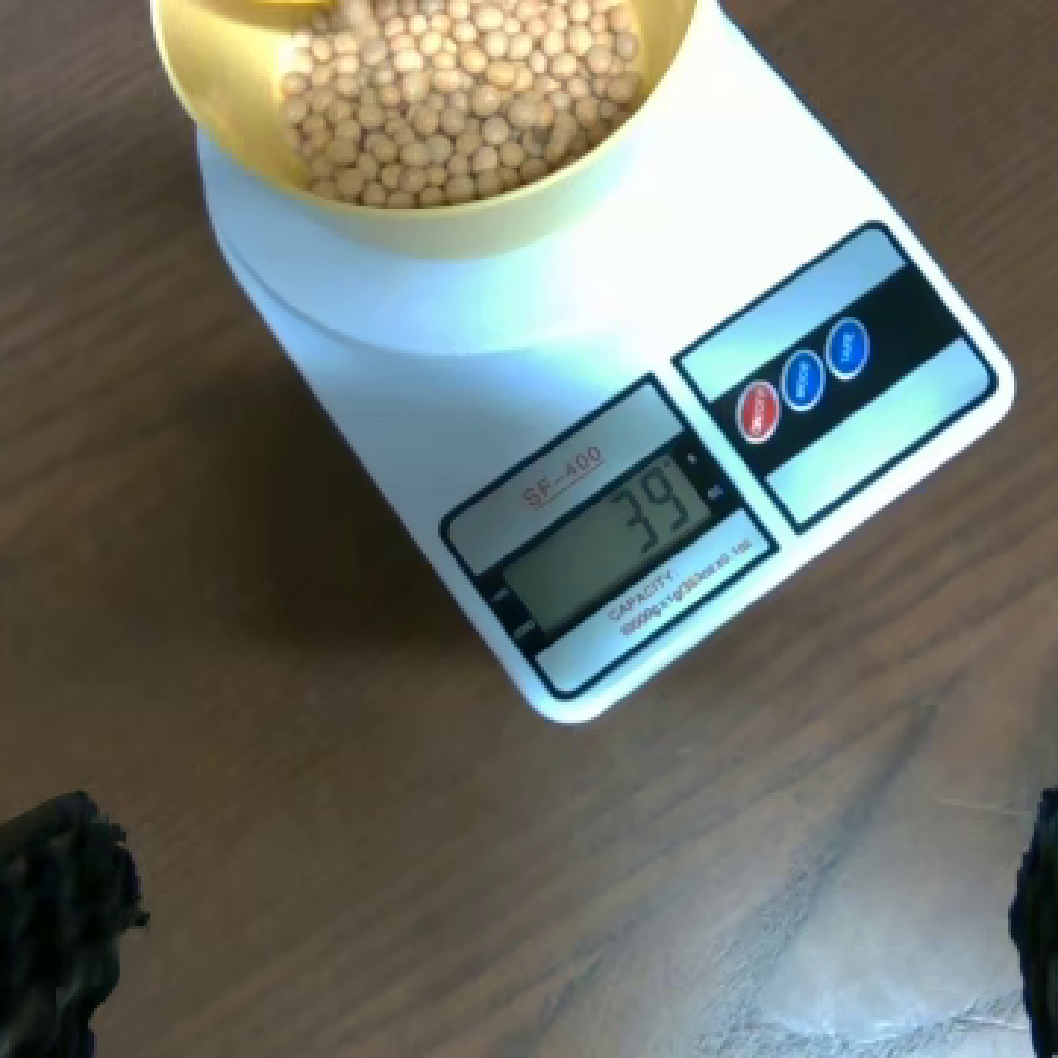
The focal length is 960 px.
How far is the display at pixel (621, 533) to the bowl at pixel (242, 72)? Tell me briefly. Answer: Going straight from the display at pixel (621, 533) to the bowl at pixel (242, 72) covers 0.14 m.
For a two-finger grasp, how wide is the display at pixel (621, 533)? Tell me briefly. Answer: The true width of the display at pixel (621, 533) is 0.02 m.
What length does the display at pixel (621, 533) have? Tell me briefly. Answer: Taking its longest dimension, the display at pixel (621, 533) measures about 0.05 m.
